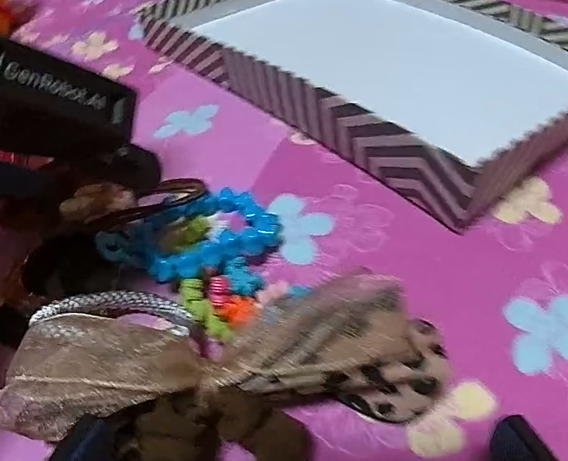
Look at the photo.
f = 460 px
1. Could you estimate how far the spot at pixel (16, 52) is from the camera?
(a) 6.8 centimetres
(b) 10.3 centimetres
b
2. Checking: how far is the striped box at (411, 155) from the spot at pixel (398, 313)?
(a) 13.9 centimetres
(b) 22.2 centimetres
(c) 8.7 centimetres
c
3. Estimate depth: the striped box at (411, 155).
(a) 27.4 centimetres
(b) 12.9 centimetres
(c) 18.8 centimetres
c
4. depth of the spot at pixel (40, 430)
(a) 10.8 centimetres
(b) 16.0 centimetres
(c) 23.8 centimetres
a
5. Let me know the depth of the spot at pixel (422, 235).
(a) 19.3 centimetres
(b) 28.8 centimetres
a
